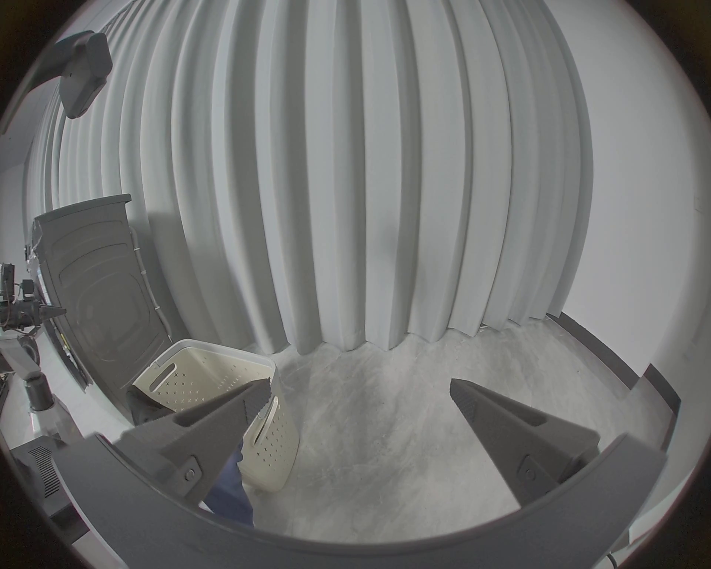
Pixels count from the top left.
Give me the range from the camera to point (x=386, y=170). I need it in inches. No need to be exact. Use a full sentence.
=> Point (x=386, y=170) appears at a camera distance of 23 inches.
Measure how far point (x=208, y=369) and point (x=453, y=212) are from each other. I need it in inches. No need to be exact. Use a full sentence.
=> Going straight from point (x=208, y=369) to point (x=453, y=212) covers 39 inches.
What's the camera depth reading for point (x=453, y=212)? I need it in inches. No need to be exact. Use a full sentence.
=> Seen from the camera, point (x=453, y=212) lies at a depth of 25 inches.
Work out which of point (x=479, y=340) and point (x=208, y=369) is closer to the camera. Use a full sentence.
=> The nearer to the camera, of point (x=479, y=340) and point (x=208, y=369), is point (x=208, y=369).
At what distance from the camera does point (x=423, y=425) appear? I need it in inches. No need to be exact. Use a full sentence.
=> Point (x=423, y=425) is at a depth of 22 inches.
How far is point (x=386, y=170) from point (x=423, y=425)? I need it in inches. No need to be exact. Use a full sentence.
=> Point (x=386, y=170) and point (x=423, y=425) sit about 34 inches from each other.
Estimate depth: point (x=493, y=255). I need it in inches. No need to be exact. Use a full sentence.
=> The z-distance from the camera to point (x=493, y=255) is 28 inches.
